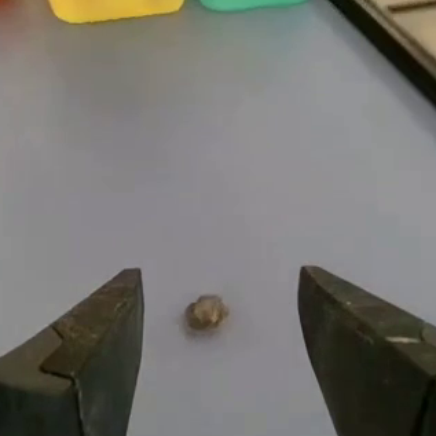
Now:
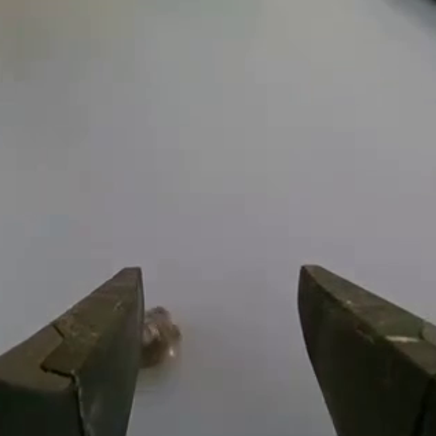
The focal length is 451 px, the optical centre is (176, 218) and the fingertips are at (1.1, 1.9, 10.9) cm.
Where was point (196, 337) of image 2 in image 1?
[241, 316]
